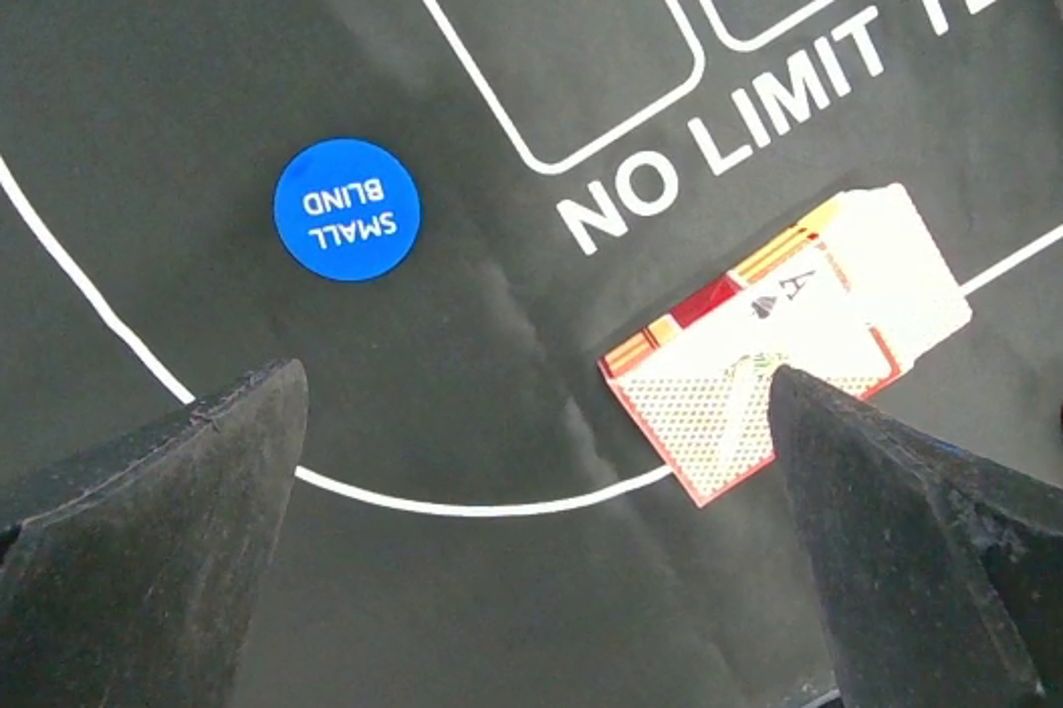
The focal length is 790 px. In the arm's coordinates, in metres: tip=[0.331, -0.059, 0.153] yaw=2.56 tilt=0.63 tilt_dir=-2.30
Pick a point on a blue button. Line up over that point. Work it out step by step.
Blue button: at (347, 208)
Where the gripper would land: (497, 240)
Offset right in the image: about -0.052 m
Offset up in the image: about 0.013 m
Image right, in the arm's axes = (cos(yaw), sin(yaw)) = (cos(2.56), sin(2.56)) = (-0.836, 0.549)
Image up, in the arm's axes = (-sin(yaw), cos(yaw)) = (-0.549, -0.836)
Move = offset right * image right + offset up * image up = -0.052 * (-0.836, 0.549) + 0.013 * (-0.549, -0.836) = (0.036, -0.039) m
Target = tip + move = (0.331, -0.059) + (0.036, -0.039) = (0.367, -0.098) m
Length of the move = sqrt(0.036^2 + (-0.039)^2) = 0.053 m
Lined up already (within 0.02 m)? 0.053 >= 0.02, so no
